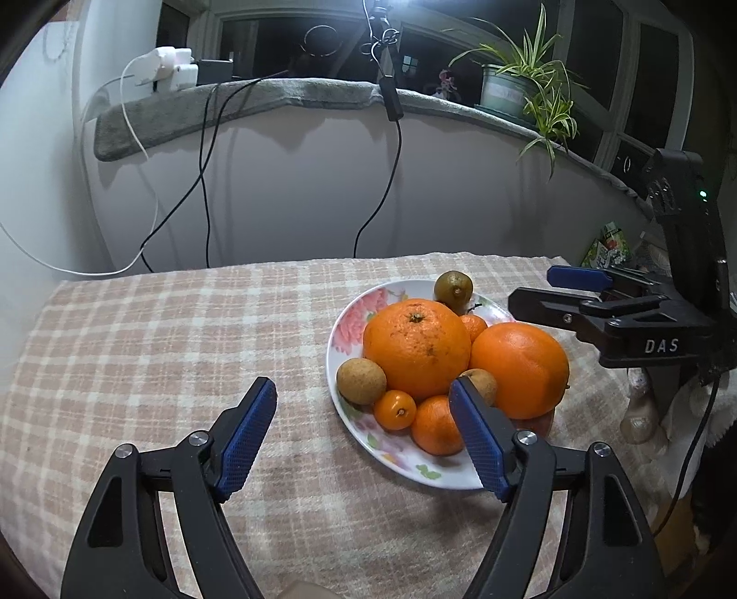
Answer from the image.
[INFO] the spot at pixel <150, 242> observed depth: 14.7 inches
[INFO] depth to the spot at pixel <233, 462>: 2.7 inches
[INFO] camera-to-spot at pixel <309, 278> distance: 11.2 inches
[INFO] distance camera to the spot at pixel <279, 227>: 16.9 inches
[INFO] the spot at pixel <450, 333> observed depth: 6.6 inches
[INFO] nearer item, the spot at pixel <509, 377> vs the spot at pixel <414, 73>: the spot at pixel <509, 377>
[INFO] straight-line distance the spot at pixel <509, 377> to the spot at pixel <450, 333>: 1.8 inches
